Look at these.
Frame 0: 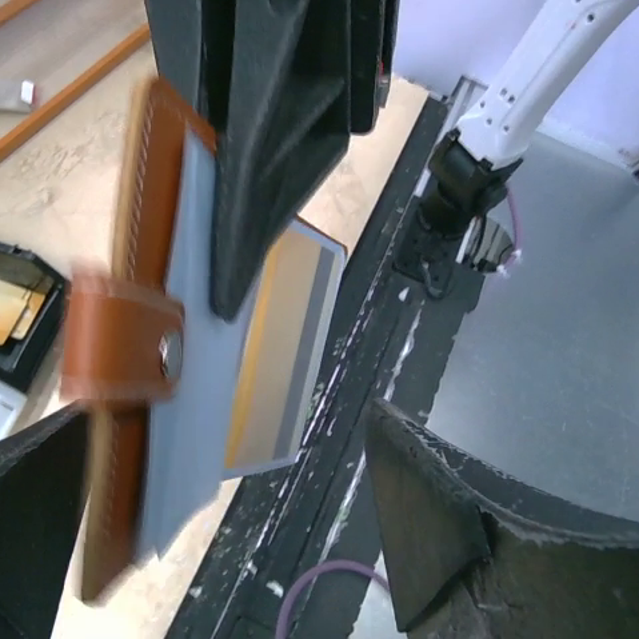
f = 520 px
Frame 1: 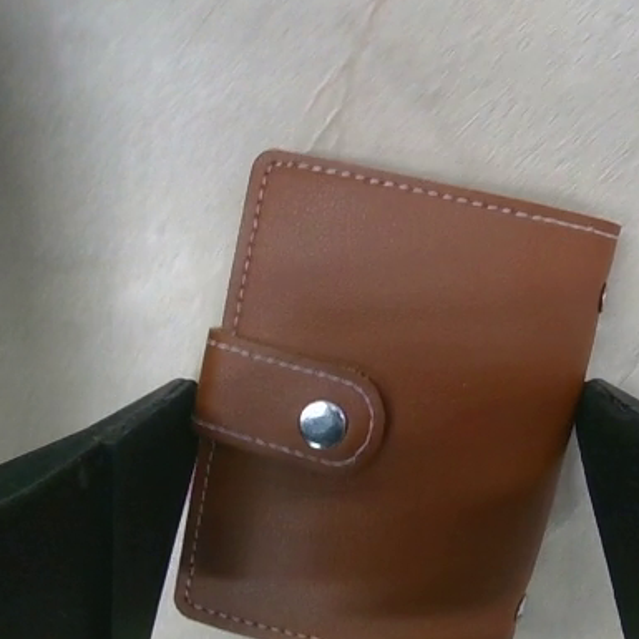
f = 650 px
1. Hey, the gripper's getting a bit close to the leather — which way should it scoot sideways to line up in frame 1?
right
